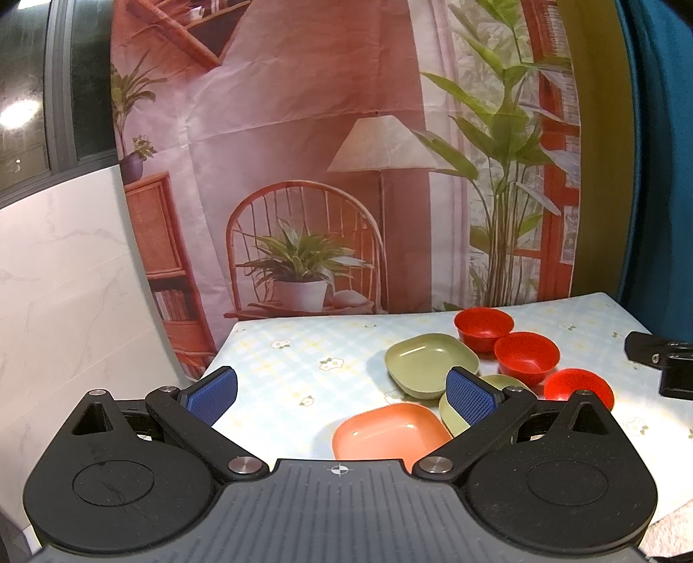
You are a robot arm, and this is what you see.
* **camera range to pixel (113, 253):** 90.6 centimetres.
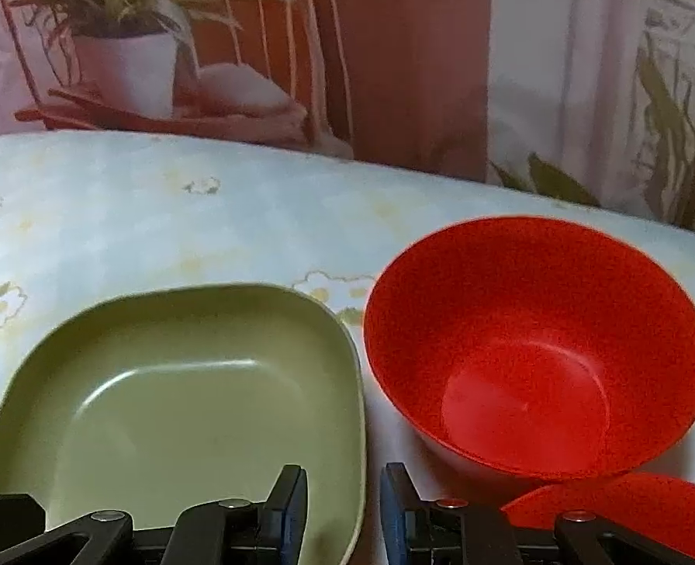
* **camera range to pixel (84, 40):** 49.8 centimetres.
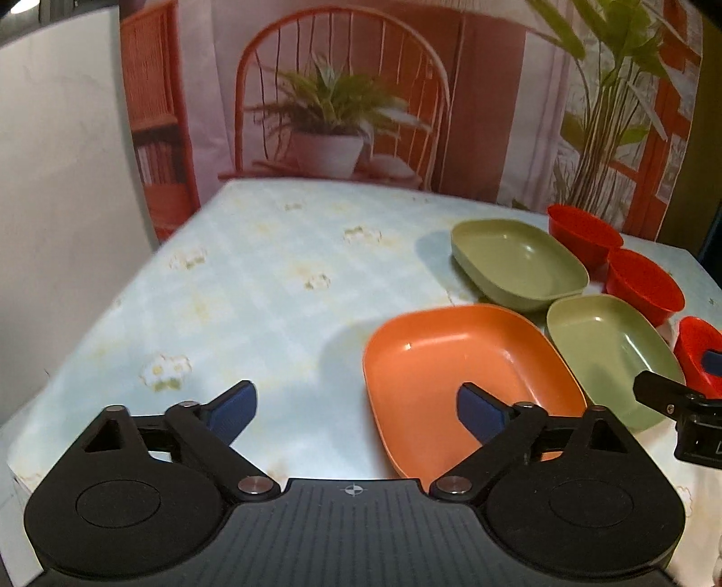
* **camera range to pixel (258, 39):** 46.3 centimetres.
